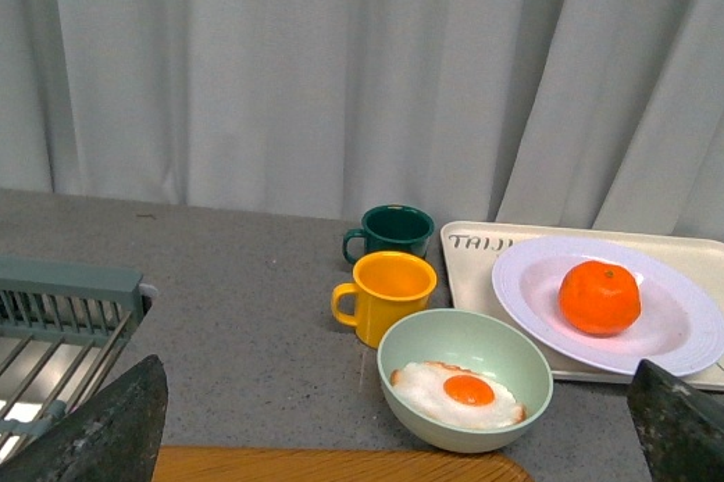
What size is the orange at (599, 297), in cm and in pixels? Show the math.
Real size: about 7.2 cm
Endpoints: (599, 261), (599, 335)
Apparent size = 335 - 261 = 74 px
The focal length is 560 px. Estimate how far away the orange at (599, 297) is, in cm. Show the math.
Depth = focal length * real size / apparent size = 560 * 7.2 / 74 = 54.5 cm
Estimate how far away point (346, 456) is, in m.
0.40
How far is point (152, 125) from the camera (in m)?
0.67
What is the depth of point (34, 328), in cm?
56.9
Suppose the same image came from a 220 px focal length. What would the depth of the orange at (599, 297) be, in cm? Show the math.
Depth = focal length * real size / apparent size = 220 * 7.2 / 74 = 21.4 cm
